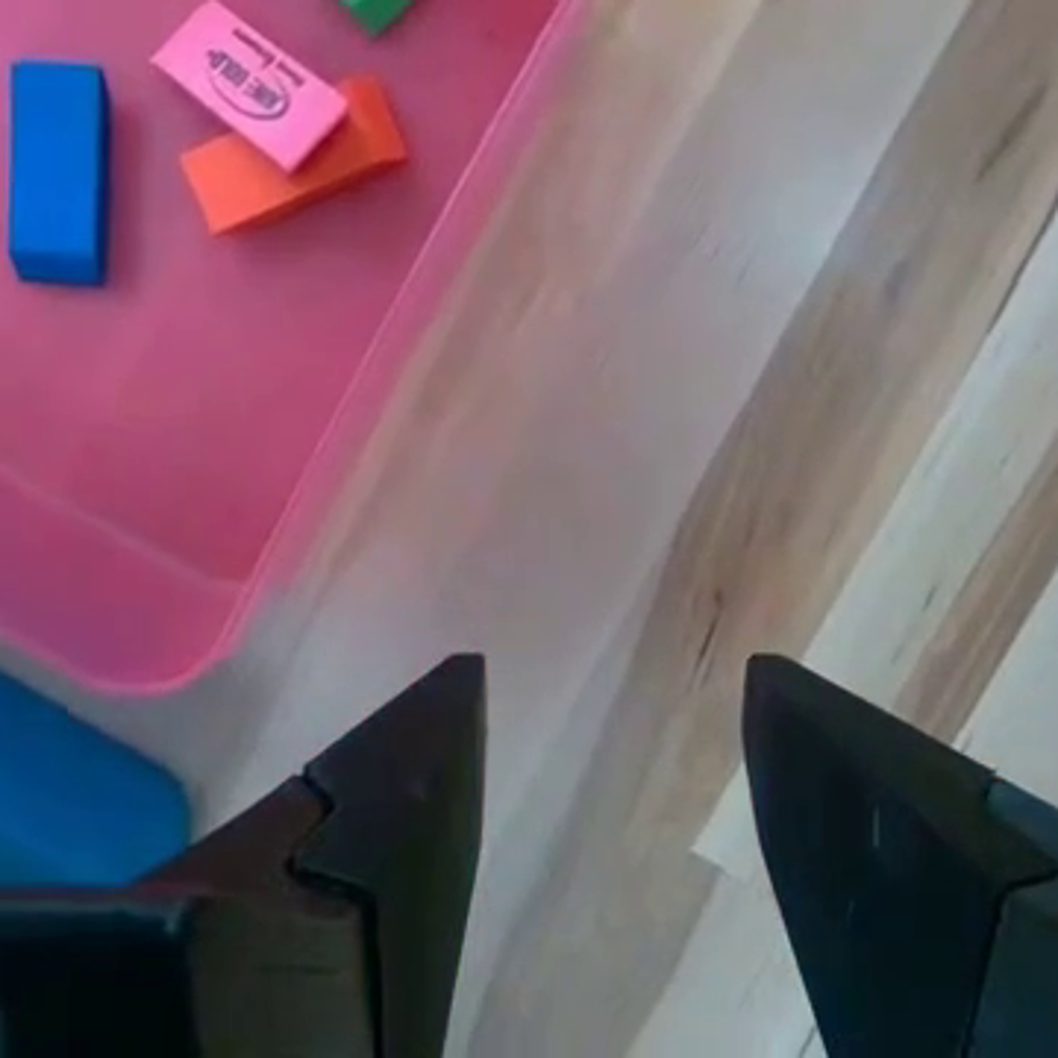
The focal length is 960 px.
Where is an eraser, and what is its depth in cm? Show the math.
Pixel: (57, 171)
Opposite edges: (56, 283), (61, 62)
Span in the image = √((61 − 56)² + (283 − 62)²) = 221 px
True span ≈ 5.0 cm
Depth = focal length × true span / span in the image = 960 × 5.0 / 221 = 21.7 cm
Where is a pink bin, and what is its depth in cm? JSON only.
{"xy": [368, 389], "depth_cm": 23.1}
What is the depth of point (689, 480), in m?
0.233
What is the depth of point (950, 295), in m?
0.229
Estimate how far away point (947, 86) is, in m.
0.226
